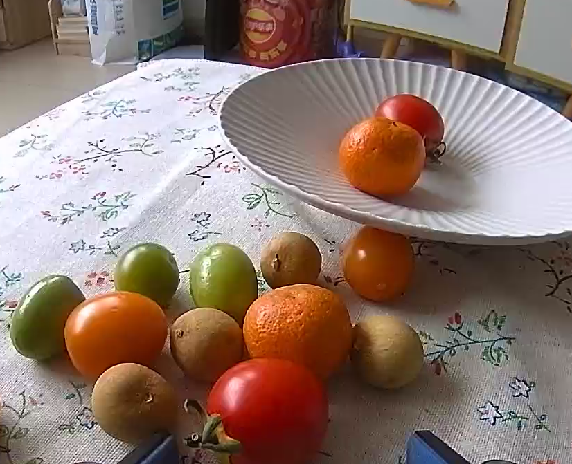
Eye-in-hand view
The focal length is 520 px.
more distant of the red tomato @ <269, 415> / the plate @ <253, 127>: The plate
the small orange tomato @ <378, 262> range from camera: 19.1 cm
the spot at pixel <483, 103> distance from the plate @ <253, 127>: 15.0 cm
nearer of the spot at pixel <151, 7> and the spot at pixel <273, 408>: The spot at pixel <273, 408>
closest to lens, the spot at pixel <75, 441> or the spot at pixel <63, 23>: The spot at pixel <75, 441>
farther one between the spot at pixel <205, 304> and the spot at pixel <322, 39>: The spot at pixel <322, 39>
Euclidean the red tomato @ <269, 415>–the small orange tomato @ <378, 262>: 8.5 cm
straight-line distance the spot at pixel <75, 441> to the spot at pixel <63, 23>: 173.7 cm
